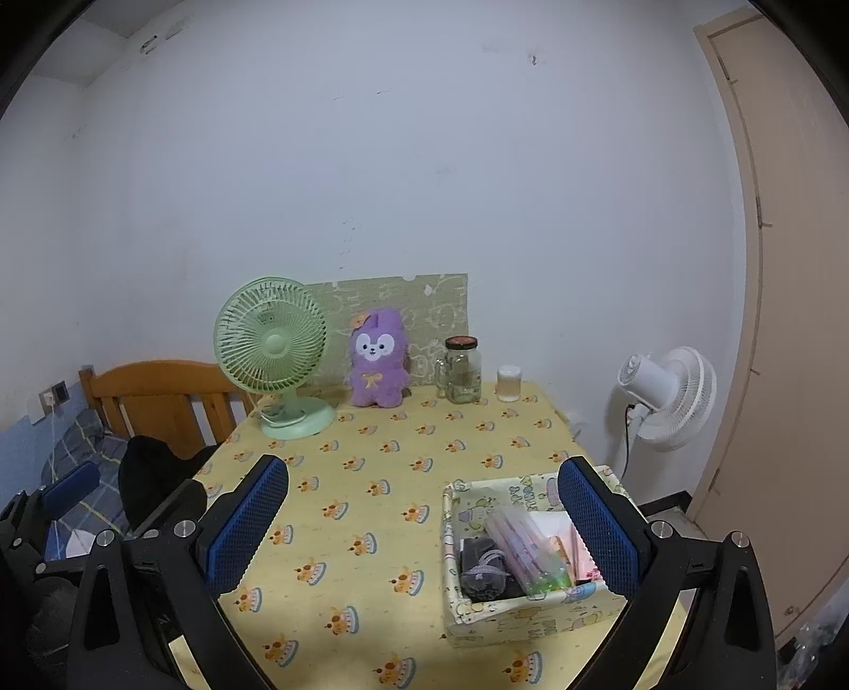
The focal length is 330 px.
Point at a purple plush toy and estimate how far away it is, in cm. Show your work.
Pixel: (378, 343)
Edge pixels: (379, 309), (379, 406)
Span in the image = 406 − 309 = 97 px
Physical span ≈ 22.2 cm
Depth = focal length × physical span / span in the image = 330 × 22.2 / 97 = 75.5 cm
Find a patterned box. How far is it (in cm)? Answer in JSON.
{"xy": [570, 609], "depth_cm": 19.0}
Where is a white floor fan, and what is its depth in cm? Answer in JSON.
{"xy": [673, 391], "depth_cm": 63.5}
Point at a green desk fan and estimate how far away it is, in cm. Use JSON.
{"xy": [269, 327], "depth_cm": 50.7}
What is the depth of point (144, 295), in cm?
72.7
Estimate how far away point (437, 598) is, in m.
0.282
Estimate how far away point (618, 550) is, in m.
0.063
